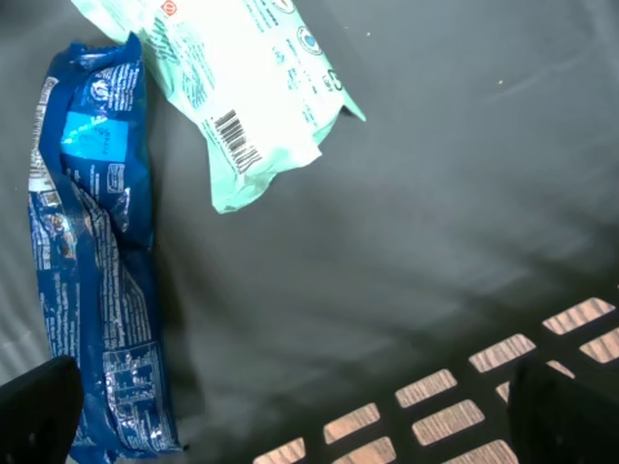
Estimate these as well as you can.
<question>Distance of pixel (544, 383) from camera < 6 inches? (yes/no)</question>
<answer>Yes.</answer>
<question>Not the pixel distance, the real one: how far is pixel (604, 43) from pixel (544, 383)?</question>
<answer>7.2 inches.</answer>
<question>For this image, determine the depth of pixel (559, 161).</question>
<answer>8.0 inches.</answer>
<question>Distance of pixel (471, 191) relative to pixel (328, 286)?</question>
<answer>3.2 inches.</answer>
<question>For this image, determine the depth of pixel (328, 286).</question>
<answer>8.1 inches.</answer>
